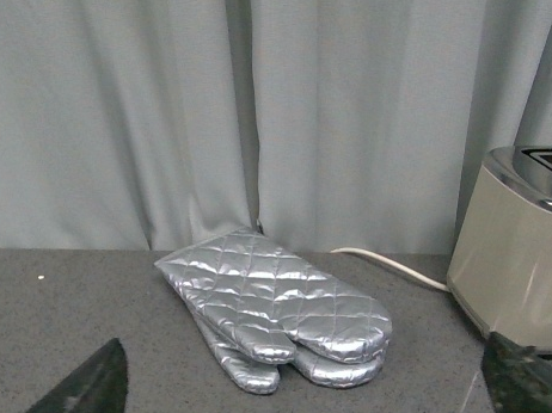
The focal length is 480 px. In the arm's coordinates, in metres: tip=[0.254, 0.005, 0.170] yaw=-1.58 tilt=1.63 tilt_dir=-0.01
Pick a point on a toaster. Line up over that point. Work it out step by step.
Toaster: at (543, 270)
Going straight down, the gripper lands: below the image
Error right in the image ≈ 0.263 m
Error up in the image ≈ 0.308 m
Image right, in the arm's axes = (cos(yaw), sin(yaw)) = (cos(-1.58), sin(-1.58)) = (-0.009, -1.000)
Image up, in the arm's axes = (-sin(yaw), cos(yaw)) = (1.000, -0.009)
Move = error right × image right + error up × image up = 0.263 × (-0.009, -1.000) + 0.308 × (1.000, -0.009) = (0.306, -0.266) m
Goal = tip + move = (0.254, 0.005) + (0.306, -0.266) = (0.560, -0.261) m
Distance to move = √(0.306² + (-0.266)²) = 0.405 m
Lined up before moving (within 0.02 m)? 0.405 ≥ 0.02, so no
